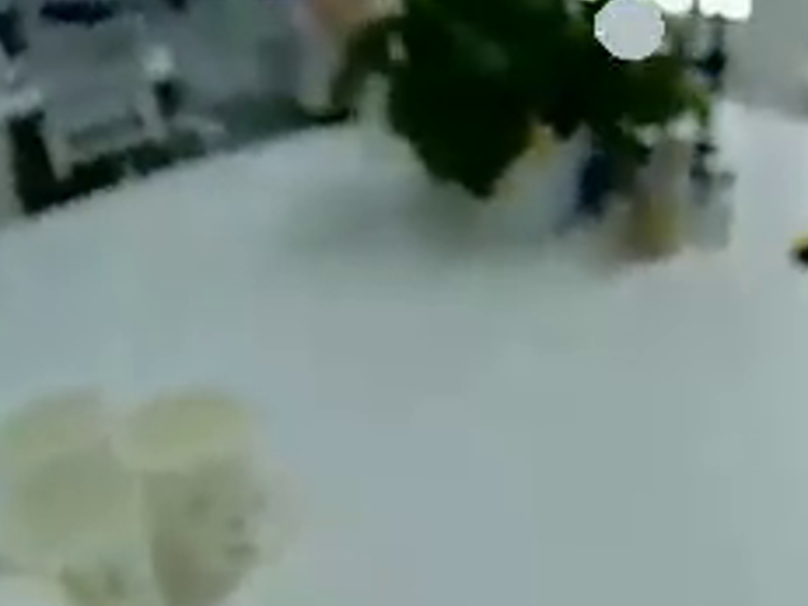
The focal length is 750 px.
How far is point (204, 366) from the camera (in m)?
0.56
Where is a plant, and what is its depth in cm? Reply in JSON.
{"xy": [491, 57], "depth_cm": 61.2}
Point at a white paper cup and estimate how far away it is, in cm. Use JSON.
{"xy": [187, 443], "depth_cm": 32.8}
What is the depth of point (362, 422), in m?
0.49
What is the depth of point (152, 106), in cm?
255.4
